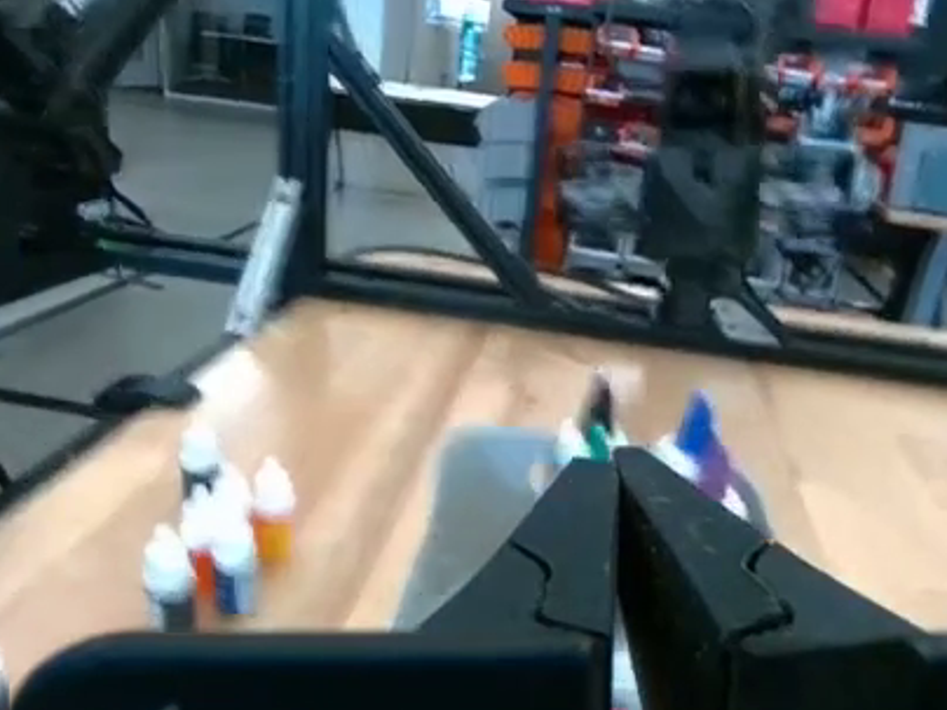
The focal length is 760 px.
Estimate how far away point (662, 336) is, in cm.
69.6
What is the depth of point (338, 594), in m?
0.35
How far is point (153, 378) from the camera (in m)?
0.51
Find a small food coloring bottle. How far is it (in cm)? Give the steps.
Position in the image: (270, 483)
Edges: (275, 460), (275, 563)
Span in pixels = 563 - 460 = 103 px
Actual span: about 5.0 cm
Depth = focal length * actual span / span in pixels = 760 * 5.0 / 103 = 36.9 cm
